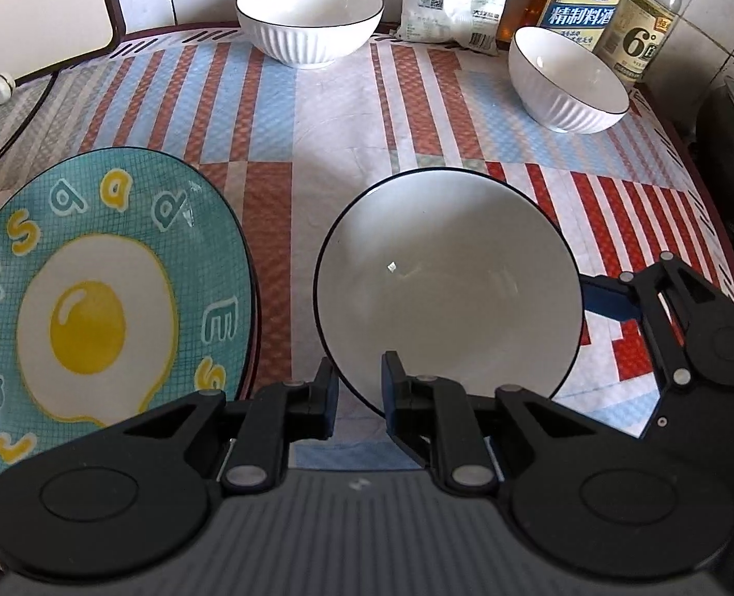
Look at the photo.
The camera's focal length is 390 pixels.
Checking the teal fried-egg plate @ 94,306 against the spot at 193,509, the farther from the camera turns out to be the teal fried-egg plate @ 94,306.
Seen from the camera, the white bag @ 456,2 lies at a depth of 26.5 centimeters.
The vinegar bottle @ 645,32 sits 24.7 centimeters from the camera.
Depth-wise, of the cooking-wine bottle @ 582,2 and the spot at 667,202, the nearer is the cooking-wine bottle @ 582,2.
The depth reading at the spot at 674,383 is 10.5 centimeters.
